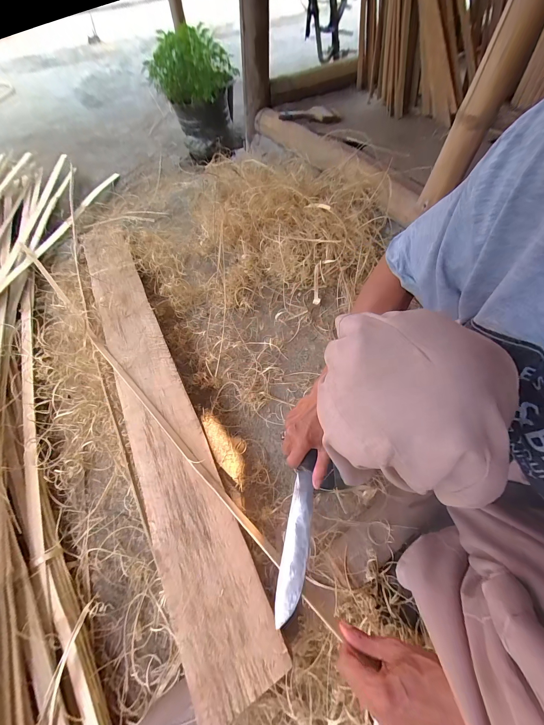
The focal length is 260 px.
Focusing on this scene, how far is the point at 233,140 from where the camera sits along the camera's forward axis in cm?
119.6

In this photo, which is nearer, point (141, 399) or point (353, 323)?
point (353, 323)

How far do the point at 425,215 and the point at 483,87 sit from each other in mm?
410

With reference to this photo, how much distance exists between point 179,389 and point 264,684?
0.445 m

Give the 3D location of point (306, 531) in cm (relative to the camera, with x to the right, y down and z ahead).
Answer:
(4.9, 24.1, 37.6)

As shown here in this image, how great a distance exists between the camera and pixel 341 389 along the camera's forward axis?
0.564ft

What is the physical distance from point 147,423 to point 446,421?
19.83 inches

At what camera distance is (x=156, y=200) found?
1020 millimetres

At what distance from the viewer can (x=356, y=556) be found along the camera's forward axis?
420 millimetres

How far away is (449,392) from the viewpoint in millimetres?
136

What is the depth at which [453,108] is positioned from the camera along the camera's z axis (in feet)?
2.743

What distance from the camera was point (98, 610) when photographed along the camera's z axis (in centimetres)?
41.7

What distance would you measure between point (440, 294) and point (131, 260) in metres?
0.749

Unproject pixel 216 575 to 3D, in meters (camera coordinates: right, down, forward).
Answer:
(-0.081, 0.308, 0.382)

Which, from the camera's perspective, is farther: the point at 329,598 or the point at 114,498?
the point at 114,498

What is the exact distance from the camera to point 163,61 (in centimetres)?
92.7

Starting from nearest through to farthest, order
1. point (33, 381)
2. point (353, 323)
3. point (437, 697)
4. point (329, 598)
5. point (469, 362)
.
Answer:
point (469, 362) < point (353, 323) < point (437, 697) < point (329, 598) < point (33, 381)

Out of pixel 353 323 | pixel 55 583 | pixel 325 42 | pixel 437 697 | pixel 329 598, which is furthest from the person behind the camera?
pixel 325 42

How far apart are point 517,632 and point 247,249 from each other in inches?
32.86

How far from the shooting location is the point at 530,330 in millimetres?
214

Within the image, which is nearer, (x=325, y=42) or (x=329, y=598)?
(x=329, y=598)

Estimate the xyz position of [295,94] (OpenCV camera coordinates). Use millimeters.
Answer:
(85, -956, 941)

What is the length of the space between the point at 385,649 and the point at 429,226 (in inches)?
19.59
